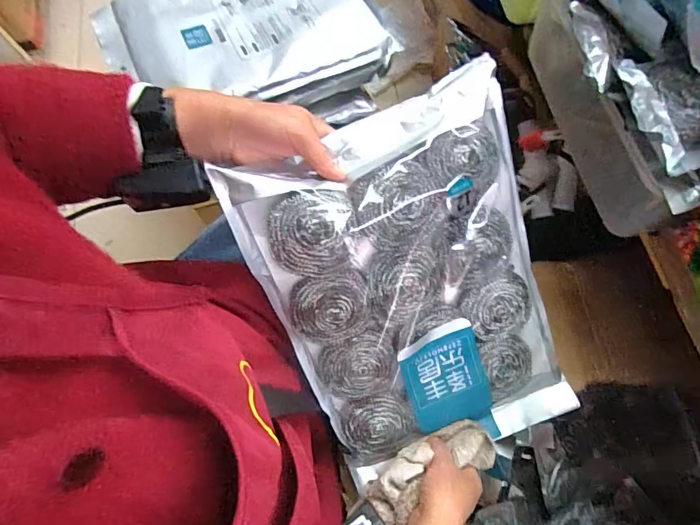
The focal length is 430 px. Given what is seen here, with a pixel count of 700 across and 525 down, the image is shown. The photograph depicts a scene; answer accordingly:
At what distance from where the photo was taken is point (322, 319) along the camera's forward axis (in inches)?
16.39

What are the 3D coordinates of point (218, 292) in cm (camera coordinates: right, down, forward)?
(-12.8, 3.2, 44.6)

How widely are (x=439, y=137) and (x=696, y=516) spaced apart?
695 millimetres

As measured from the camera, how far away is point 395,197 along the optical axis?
0.389m

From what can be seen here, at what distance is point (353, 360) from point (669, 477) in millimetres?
590

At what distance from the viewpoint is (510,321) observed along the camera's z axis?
0.467 meters

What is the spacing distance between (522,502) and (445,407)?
388 millimetres

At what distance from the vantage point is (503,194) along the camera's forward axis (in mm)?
438

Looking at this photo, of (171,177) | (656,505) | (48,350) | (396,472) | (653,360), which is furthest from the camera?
(656,505)

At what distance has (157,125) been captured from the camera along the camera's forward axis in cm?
38.1

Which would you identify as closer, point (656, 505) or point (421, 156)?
point (421, 156)

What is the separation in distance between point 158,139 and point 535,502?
768 millimetres

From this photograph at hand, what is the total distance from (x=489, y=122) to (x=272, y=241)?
232 millimetres

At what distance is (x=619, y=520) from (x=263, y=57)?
35.80 inches

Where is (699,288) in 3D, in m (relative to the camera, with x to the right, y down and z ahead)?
(0.330, 0.024, 0.376)

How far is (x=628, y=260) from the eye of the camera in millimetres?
549

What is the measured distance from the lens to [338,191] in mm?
397

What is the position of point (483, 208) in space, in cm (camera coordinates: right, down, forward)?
(13.4, -5.4, 42.5)

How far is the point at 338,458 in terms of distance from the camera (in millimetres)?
506

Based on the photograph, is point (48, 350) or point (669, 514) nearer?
point (48, 350)

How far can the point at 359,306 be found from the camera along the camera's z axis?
0.422m

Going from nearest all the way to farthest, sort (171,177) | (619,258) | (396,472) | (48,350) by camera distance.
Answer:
(48,350), (171,177), (396,472), (619,258)
